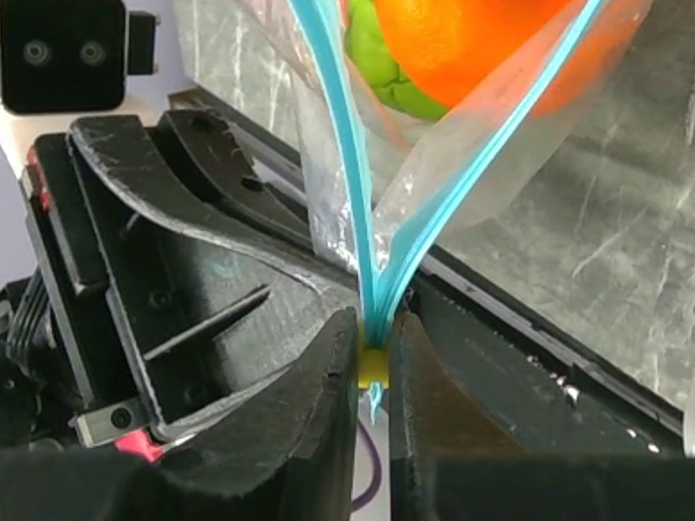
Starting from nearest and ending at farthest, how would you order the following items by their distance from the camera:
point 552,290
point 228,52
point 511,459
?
point 511,459 < point 552,290 < point 228,52

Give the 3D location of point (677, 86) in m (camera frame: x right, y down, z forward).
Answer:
(0.109, -0.057, 0.222)

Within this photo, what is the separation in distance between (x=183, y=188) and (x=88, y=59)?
0.076 metres

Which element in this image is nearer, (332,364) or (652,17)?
(332,364)

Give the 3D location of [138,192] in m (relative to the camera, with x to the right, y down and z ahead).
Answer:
(-0.057, -0.019, 0.199)

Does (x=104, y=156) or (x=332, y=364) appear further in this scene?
(x=104, y=156)

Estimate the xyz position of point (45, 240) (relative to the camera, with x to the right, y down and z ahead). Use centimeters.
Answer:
(-9.2, -0.6, 22.2)

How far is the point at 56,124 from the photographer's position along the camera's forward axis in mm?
247

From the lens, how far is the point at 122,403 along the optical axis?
21.1 centimetres

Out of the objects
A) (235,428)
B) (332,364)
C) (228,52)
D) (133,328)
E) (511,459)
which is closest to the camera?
(511,459)

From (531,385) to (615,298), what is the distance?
0.267ft

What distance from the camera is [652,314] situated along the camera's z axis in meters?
0.263

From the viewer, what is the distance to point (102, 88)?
0.254 meters

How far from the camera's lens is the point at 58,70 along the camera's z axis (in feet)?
0.789

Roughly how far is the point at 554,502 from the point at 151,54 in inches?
10.11

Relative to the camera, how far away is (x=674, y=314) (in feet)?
0.835

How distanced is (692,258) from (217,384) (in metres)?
0.166

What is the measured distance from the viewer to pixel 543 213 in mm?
298

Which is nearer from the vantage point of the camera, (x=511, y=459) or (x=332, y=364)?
(x=511, y=459)

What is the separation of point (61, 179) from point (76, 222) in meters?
0.015

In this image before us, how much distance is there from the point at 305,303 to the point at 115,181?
0.230 ft

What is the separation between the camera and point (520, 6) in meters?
0.182

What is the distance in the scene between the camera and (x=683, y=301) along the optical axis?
0.249 metres
